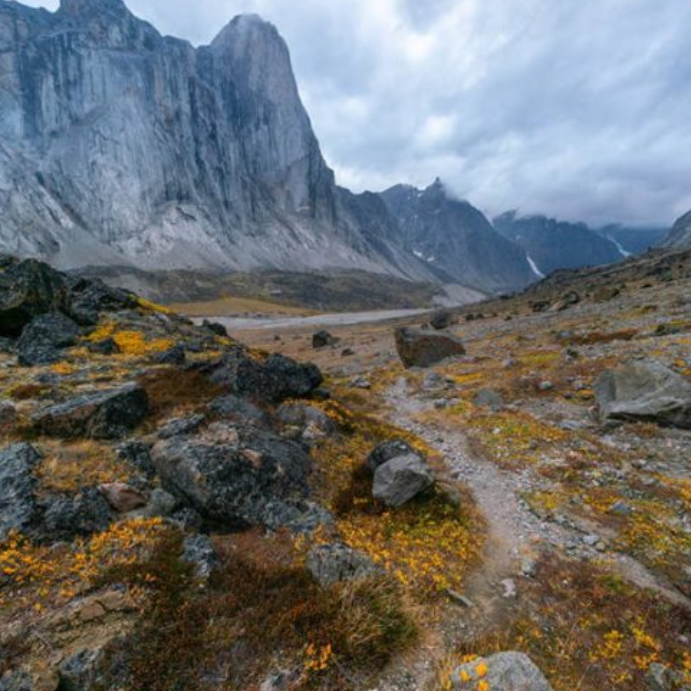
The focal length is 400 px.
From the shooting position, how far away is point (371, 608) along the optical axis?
22.0ft

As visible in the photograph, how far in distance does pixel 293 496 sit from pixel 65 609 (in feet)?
16.9

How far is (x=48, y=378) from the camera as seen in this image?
16866 mm

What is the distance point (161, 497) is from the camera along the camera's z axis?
370 inches

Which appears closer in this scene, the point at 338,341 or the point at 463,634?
the point at 463,634

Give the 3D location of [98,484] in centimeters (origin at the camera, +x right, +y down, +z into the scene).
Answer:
(-589, 340, 965)

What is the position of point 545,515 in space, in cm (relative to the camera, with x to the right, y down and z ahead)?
(580, 494, 1078)

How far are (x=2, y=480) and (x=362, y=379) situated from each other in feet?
88.3

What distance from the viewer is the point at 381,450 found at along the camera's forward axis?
13.2 m

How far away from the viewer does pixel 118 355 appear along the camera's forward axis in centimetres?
2181

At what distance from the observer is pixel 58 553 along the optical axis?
7687 mm

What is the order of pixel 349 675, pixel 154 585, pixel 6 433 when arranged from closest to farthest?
pixel 349 675, pixel 154 585, pixel 6 433

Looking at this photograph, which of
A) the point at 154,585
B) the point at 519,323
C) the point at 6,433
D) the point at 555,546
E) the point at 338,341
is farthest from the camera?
the point at 338,341

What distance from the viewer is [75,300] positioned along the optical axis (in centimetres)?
2945

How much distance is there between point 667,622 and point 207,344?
2706 centimetres

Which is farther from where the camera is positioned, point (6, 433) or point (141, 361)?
point (141, 361)

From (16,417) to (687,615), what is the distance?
17.4m

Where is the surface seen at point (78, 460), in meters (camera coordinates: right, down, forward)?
(-7.03, 3.11, 10.74)

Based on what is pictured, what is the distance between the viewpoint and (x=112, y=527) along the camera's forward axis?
8.44 m

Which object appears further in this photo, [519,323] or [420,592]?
[519,323]

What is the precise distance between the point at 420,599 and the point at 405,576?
2.01ft

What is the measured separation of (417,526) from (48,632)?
300 inches

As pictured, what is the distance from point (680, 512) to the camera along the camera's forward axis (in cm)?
981
